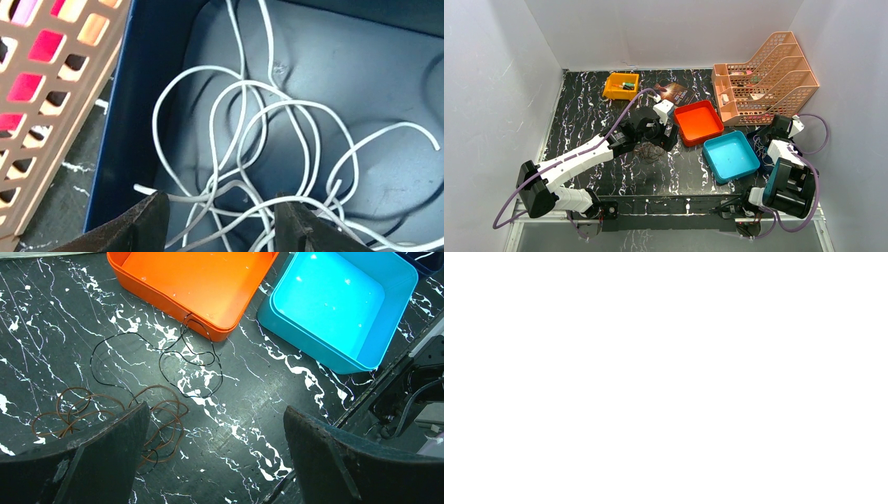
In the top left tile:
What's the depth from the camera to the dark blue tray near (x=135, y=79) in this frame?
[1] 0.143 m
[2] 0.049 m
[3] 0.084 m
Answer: 1
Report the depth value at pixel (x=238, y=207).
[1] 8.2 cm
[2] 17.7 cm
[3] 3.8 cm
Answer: 2
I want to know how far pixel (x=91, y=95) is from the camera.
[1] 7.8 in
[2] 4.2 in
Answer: 1
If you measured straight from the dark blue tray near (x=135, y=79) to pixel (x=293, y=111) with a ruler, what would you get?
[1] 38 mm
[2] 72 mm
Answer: 2
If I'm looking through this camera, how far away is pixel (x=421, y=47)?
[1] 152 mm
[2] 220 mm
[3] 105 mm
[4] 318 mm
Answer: 1
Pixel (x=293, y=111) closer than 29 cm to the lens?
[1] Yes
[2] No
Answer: 1
